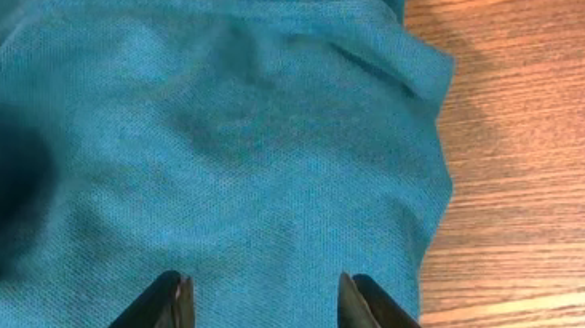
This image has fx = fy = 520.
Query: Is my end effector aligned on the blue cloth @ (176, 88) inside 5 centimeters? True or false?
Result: True.
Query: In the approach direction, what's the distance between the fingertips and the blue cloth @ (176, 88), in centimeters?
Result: Approximately 12.2 centimeters.
